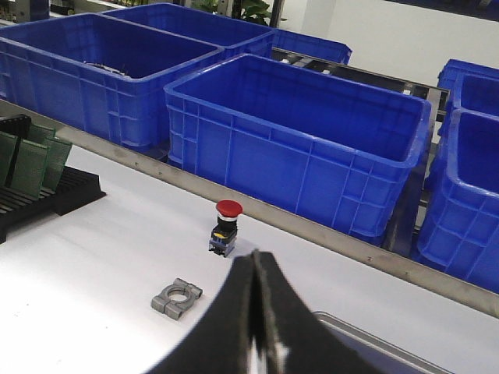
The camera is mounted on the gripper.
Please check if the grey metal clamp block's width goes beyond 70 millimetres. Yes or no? No
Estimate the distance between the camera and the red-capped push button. 543 millimetres
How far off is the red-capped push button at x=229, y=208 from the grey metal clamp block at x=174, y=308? 157 millimetres
